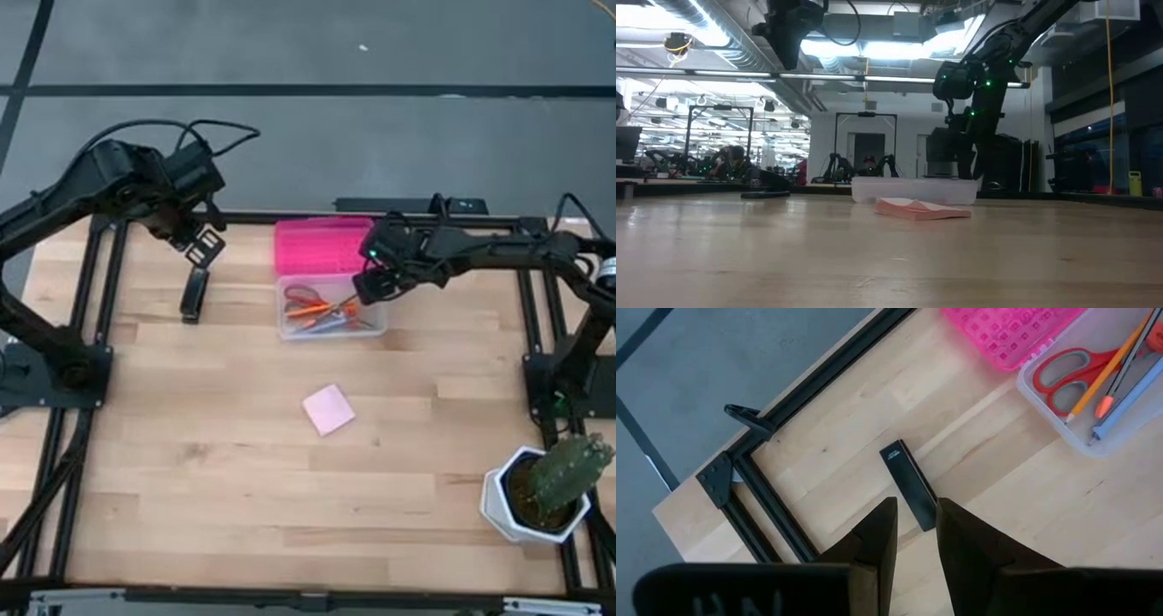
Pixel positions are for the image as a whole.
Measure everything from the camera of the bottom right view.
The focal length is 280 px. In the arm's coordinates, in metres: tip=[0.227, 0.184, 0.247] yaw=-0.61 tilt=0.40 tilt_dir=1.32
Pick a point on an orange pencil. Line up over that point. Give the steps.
Orange pencil: pixel (1107, 370)
Where the gripper would land: (929, 485)
Error right in the image ≈ 0.209 m
Error up in the image ≈ 0.134 m
Image right, in the arm's axes = (cos(yaw), sin(yaw)) = (cos(-0.61), sin(-0.61)) = (0.820, -0.573)
Image up, in the arm's axes = (-sin(yaw), cos(yaw)) = (0.573, 0.820)
Move = error right × image right + error up × image up = 0.209 × (0.820, -0.573) + 0.134 × (0.573, 0.820) = (0.248, -0.010) m
New position = tip + move = (0.227, 0.184) + (0.248, -0.010) = (0.475, 0.174) m
Length of the move = √(0.248² + (-0.010)²) = 0.248 m
Lined up already (within 0.02 m)? 0.248 ≥ 0.02, so no
